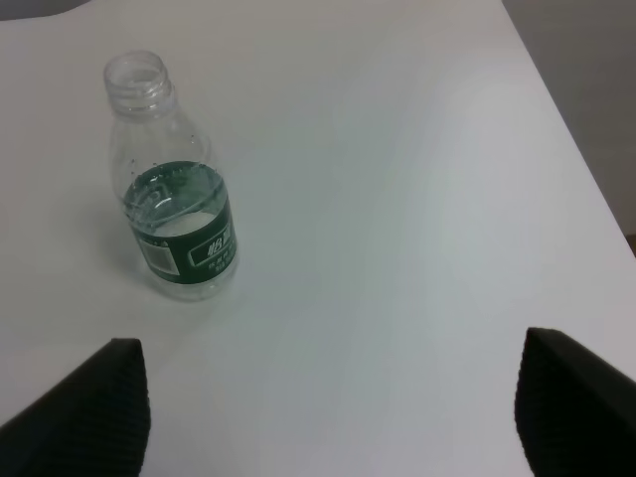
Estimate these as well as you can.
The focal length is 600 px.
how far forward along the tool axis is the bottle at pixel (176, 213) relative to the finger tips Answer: About 209 mm
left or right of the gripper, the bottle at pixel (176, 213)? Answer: Left
